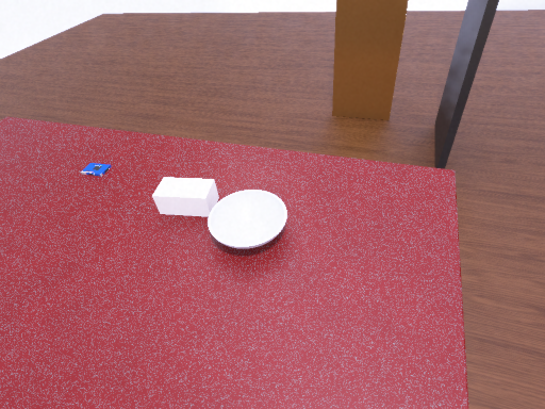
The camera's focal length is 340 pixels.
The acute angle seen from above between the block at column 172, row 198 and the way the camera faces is 76°.
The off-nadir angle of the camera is 47°.
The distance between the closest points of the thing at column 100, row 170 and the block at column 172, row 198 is 17.9 cm.
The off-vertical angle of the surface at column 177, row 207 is 0°.
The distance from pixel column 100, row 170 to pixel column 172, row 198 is 24.4 cm.
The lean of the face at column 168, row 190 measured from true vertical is 89°.
